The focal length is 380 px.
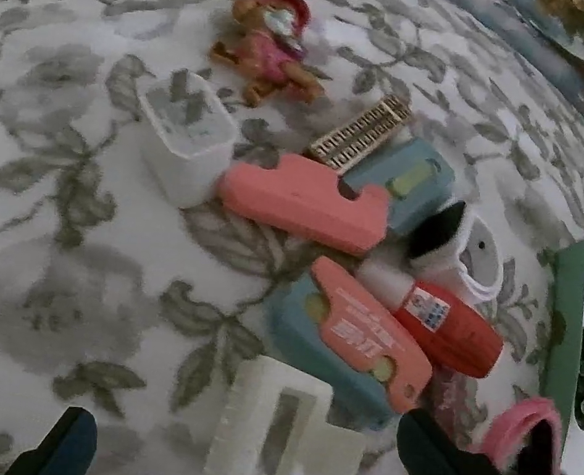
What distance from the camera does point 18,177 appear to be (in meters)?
0.141

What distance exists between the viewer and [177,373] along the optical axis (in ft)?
0.440

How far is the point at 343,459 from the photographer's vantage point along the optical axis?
116 mm

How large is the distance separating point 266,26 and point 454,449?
8.19 inches

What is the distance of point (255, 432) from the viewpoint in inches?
4.31

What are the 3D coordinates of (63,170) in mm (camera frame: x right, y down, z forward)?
(-102, -35, 149)

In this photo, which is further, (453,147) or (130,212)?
(453,147)

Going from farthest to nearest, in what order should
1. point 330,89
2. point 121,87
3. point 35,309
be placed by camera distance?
point 330,89, point 121,87, point 35,309

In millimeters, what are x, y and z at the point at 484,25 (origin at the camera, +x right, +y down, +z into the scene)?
(230, -258, 354)

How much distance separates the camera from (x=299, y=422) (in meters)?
0.126

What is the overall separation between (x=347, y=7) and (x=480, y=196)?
0.581 feet

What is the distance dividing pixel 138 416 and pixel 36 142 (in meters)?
0.137

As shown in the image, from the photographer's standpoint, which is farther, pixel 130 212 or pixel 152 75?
pixel 152 75

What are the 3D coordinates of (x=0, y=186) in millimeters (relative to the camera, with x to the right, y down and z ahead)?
(-132, -30, 137)

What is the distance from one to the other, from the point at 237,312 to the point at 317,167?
71 millimetres

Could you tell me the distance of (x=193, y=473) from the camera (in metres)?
0.121

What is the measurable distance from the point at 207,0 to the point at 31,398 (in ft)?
0.842

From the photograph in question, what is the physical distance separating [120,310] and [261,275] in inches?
2.38

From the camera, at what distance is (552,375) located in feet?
0.623

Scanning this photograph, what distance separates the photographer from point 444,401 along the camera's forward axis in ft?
0.513

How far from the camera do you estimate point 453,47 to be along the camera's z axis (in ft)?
0.966

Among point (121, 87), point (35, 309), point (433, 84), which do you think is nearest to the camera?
point (35, 309)

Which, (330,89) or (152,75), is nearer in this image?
(152,75)
